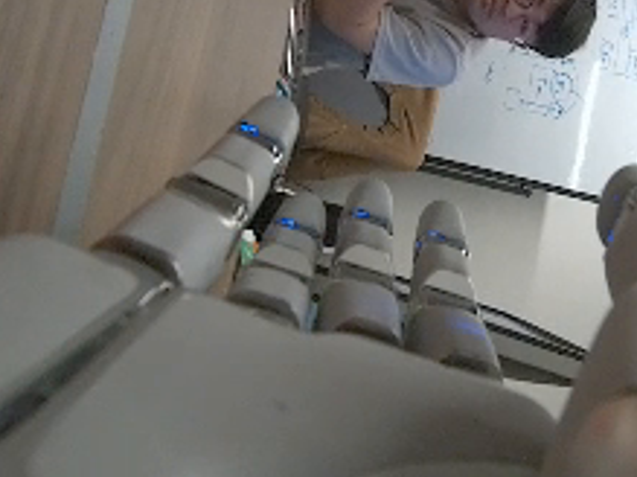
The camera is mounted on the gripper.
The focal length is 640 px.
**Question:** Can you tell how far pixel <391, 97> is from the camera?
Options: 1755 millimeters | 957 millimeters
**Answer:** 1755 millimeters

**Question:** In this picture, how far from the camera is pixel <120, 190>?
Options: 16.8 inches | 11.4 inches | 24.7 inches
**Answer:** 11.4 inches

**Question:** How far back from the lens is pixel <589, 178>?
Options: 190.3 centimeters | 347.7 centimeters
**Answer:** 190.3 centimeters

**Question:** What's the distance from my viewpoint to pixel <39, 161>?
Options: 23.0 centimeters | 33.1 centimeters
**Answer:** 23.0 centimeters

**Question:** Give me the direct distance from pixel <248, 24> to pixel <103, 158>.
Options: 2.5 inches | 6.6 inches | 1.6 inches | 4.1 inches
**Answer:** 6.6 inches

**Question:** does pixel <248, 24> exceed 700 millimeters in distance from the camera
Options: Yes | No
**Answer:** No

